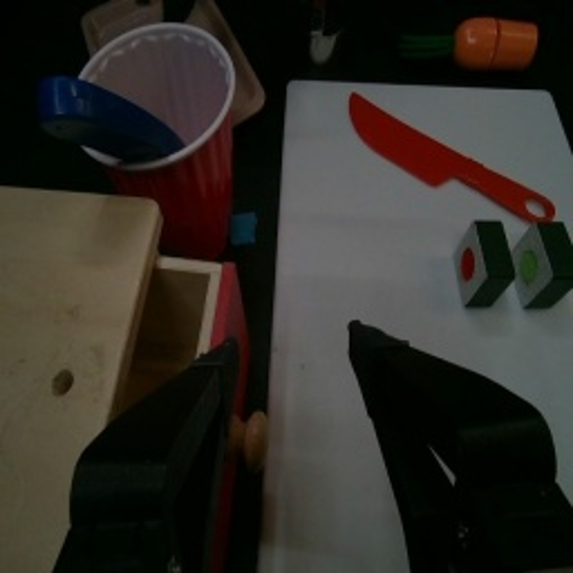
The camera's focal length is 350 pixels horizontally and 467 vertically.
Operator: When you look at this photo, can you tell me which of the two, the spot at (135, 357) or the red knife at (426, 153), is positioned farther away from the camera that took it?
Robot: red knife at (426, 153)
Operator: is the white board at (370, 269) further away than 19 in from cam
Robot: No
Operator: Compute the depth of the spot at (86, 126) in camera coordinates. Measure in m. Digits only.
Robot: 0.131
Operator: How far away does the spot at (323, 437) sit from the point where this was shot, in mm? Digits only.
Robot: 209
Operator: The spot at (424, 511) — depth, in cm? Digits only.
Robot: 10.0
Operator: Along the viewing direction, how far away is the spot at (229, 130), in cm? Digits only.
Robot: 19.9
